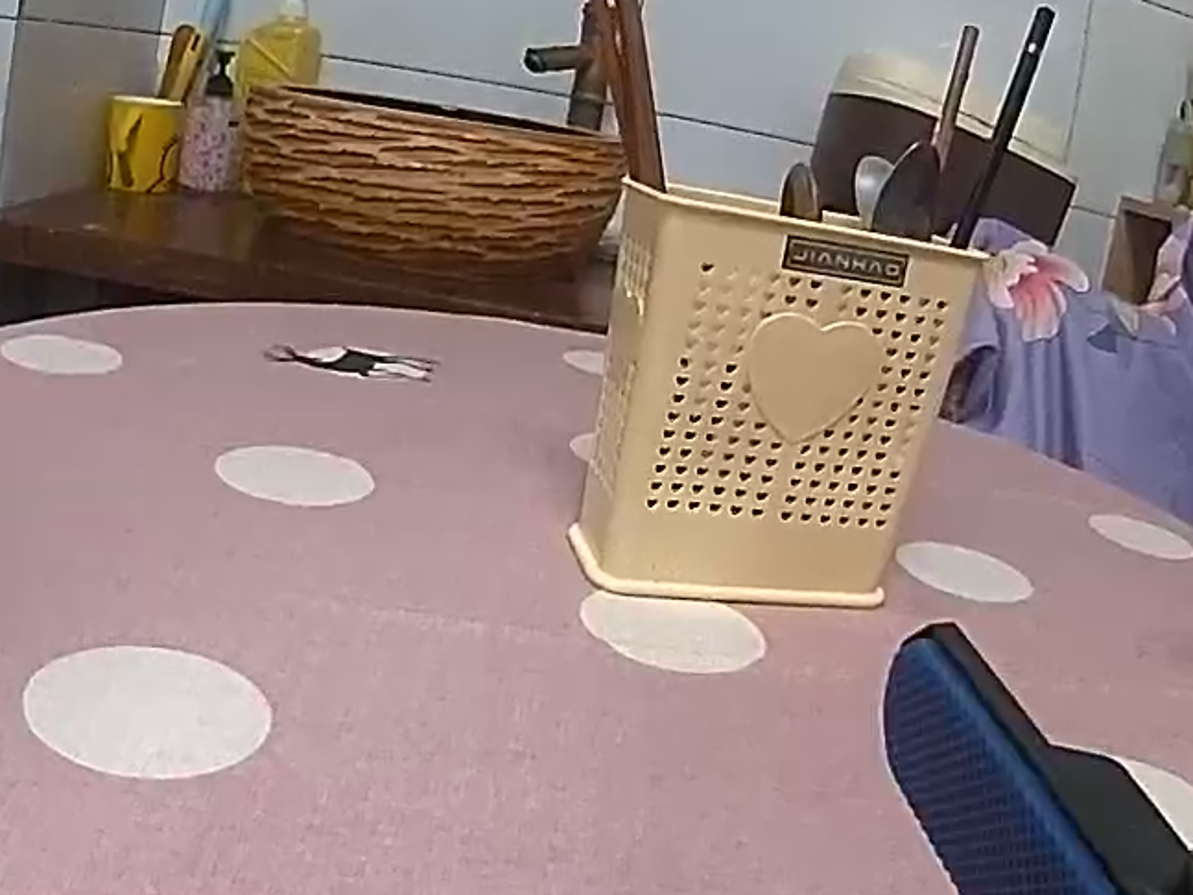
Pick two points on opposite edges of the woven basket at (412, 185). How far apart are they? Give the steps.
Physical span ≈ 13.5 cm
Edge pixels: (415, 261), (439, 110)
Span in the image = sqrt((439 - 415)^2 + (261 - 110)^2) = 153 px
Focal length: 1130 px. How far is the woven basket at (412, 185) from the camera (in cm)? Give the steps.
Distance = focal length * physical span / span in the image = 1130 * 13.5 / 153 = 99.7 cm
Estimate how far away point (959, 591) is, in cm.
47.3
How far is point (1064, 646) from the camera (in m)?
0.420
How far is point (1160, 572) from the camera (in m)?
0.517
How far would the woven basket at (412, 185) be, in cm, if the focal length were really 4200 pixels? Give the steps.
Distance = focal length * physical span / span in the image = 4200 * 13.5 / 153 = 370.6 cm
